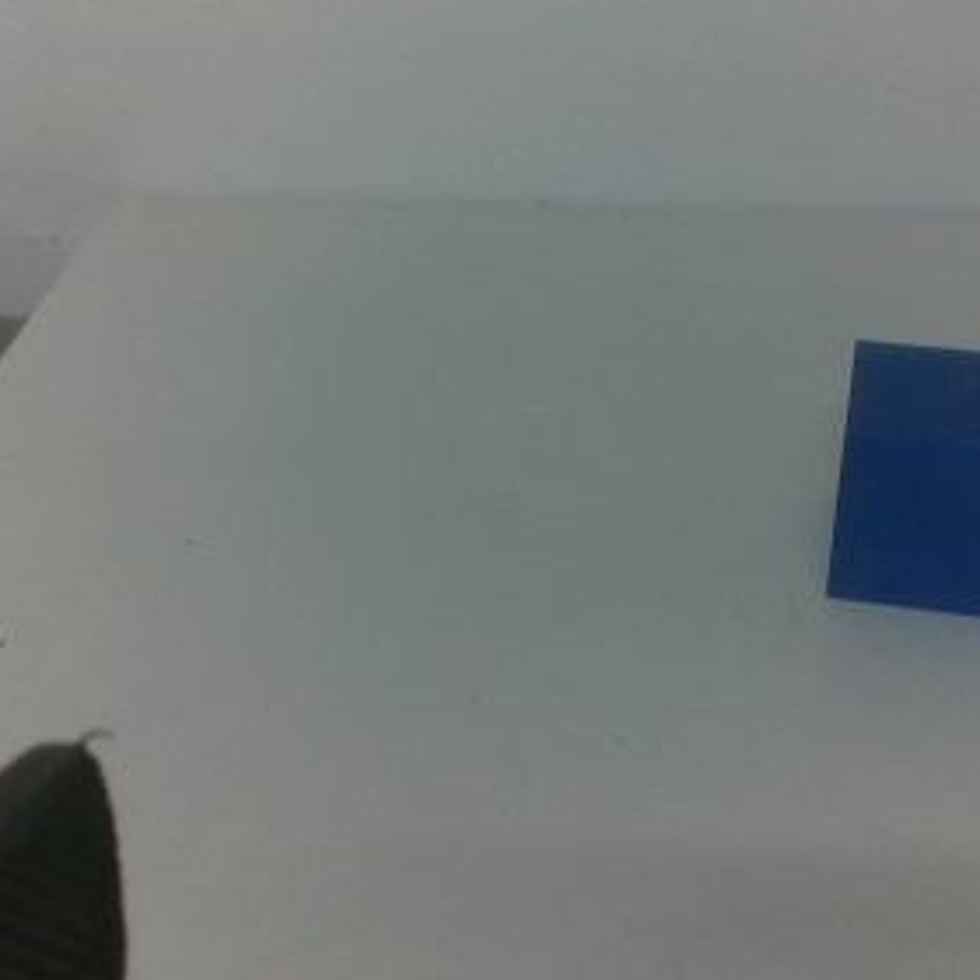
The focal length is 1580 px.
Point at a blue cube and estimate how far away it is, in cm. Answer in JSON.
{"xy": [950, 407], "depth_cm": 39.2}
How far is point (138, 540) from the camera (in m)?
0.436
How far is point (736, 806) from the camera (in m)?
0.348
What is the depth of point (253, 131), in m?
0.619
